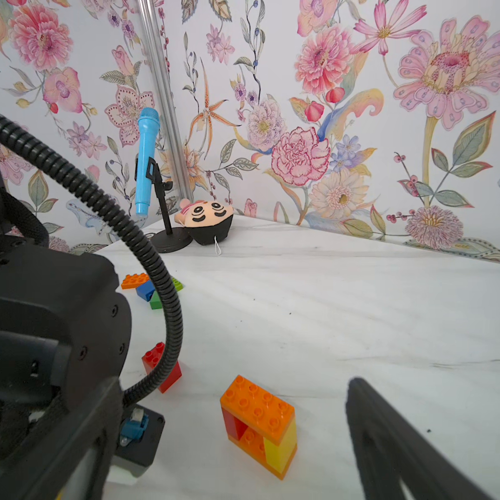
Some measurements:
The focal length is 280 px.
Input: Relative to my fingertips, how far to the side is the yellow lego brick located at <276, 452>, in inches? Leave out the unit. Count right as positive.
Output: +1.4
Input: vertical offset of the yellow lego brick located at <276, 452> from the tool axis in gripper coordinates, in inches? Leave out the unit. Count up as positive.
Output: -6.7
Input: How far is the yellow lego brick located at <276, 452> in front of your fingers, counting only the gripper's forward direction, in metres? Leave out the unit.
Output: 0.076
